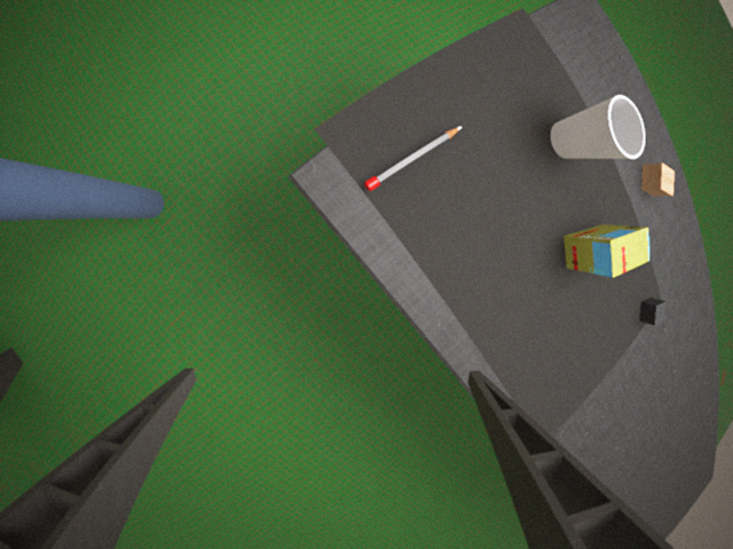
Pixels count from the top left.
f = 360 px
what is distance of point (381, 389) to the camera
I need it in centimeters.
About 123.5 cm.
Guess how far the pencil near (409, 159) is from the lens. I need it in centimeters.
34.1 cm from the camera.
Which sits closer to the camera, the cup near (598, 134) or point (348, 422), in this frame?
Looks like the cup near (598, 134).
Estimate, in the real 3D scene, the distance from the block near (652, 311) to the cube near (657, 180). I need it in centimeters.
Approximately 20.9 cm.
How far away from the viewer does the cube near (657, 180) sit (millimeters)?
404 mm or so.
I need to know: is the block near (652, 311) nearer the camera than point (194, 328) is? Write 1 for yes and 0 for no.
1
